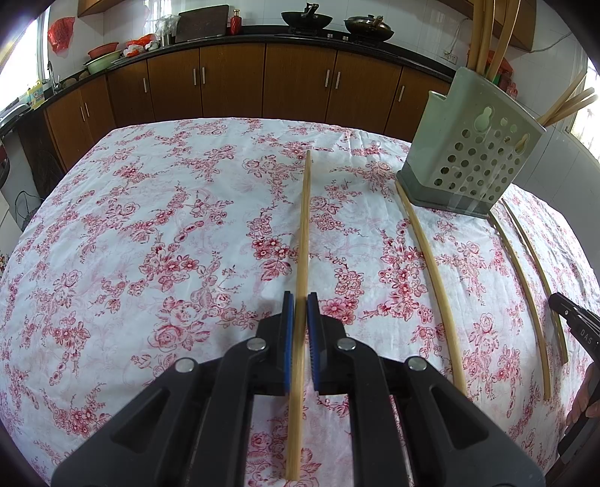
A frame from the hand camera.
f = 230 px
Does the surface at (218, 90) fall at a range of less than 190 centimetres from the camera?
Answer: Yep
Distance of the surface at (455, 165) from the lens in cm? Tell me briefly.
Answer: Around 16.5 centimetres.
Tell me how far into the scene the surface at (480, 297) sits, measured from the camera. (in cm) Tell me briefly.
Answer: Somewhere near 14.2 centimetres.
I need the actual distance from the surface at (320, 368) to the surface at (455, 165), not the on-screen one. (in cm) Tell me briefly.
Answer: Approximately 20.1 centimetres.
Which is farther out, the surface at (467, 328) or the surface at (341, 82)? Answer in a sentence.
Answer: The surface at (341, 82) is deeper.
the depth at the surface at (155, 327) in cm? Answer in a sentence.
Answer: That's 10.7 centimetres.
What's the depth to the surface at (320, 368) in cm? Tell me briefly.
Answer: 7.1 centimetres or so.
